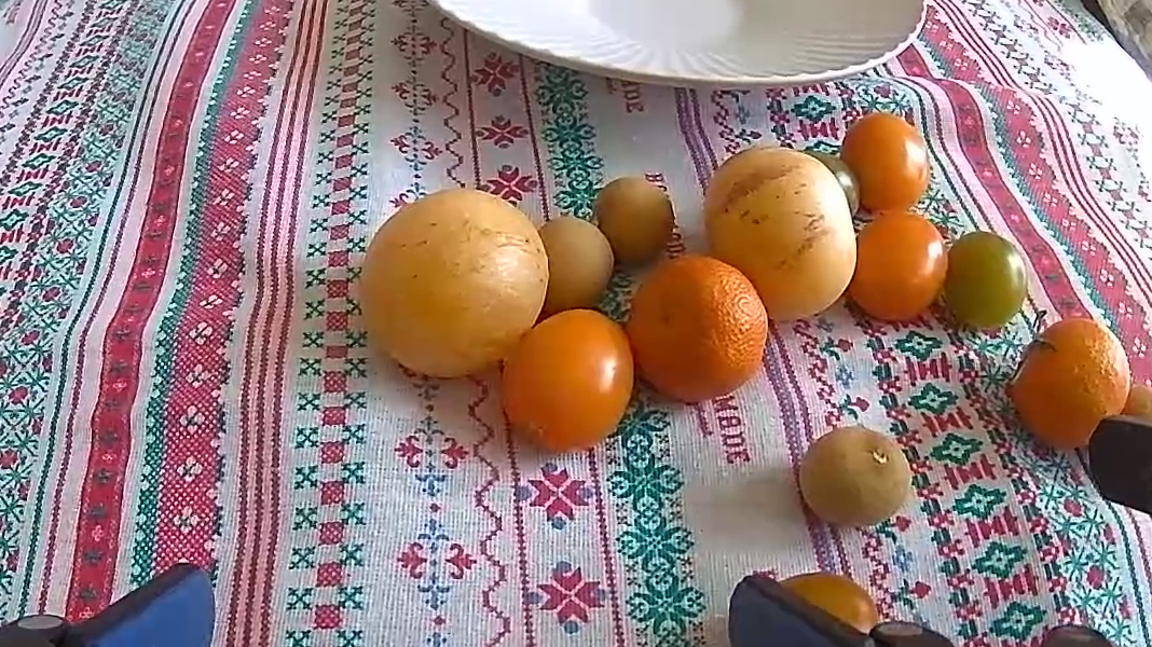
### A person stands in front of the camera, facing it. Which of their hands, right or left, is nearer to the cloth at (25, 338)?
right

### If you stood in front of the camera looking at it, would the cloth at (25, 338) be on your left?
no

